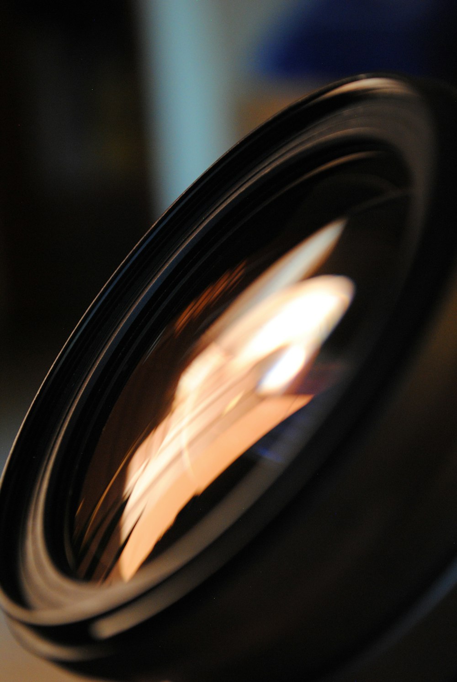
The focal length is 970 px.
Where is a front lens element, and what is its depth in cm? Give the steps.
Position in the image: (207, 403)
Endpoints: (78, 572), (343, 223)
Size in the image = √((343 − 78)² + (572 − 223)²) = 438 px
Actual size ≈ 5.6 cm
Distance from the camera = focal length × actual size / size in the image = 970 × 5.6 / 438 = 12.4 cm
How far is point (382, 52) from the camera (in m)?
0.139
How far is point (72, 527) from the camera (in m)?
0.124
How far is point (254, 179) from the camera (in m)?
0.131
